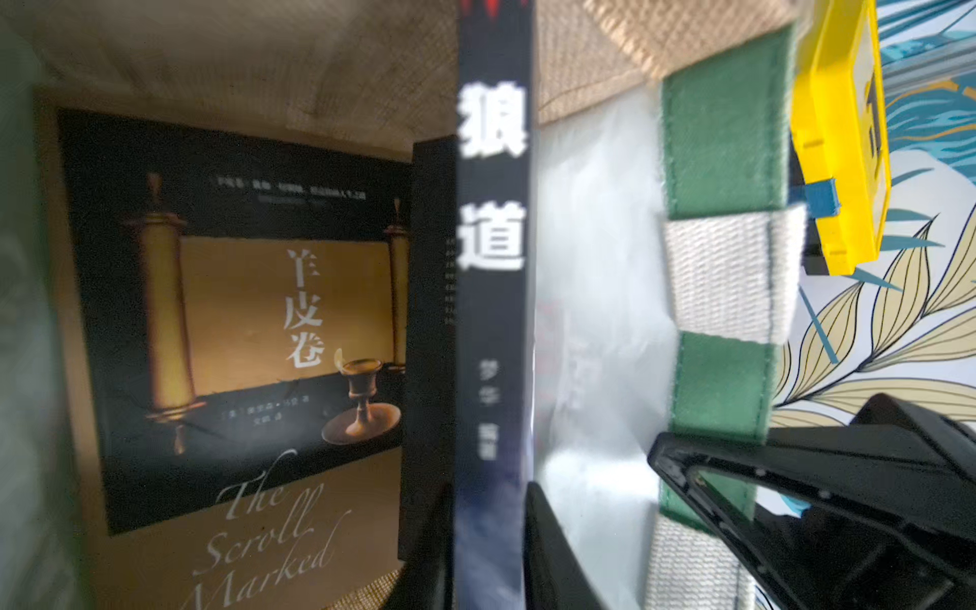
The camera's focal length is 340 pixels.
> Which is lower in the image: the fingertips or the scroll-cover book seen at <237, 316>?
the fingertips
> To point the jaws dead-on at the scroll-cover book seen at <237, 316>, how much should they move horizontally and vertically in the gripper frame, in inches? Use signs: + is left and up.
(4, 1)
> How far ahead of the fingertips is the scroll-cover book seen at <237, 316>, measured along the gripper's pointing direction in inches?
2
